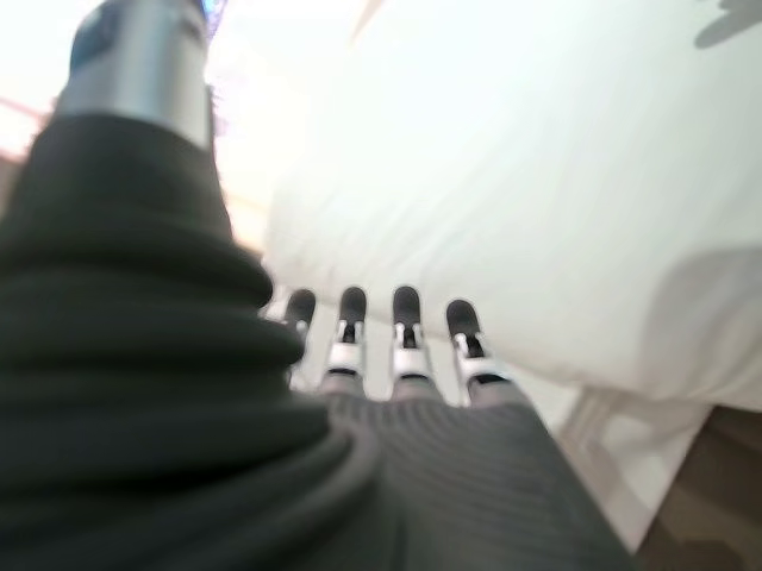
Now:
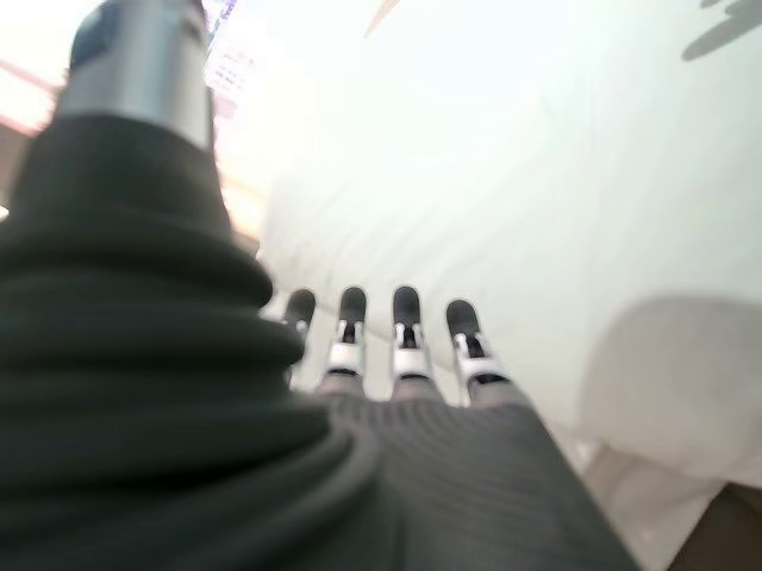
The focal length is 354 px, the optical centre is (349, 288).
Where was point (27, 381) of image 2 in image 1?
on the gripper
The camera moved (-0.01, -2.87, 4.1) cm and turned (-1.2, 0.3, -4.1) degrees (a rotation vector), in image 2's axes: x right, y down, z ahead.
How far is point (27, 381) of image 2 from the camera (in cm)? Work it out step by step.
Match in image 1: it moves with the camera, so can't triangulate
Depth: about 4.6 cm
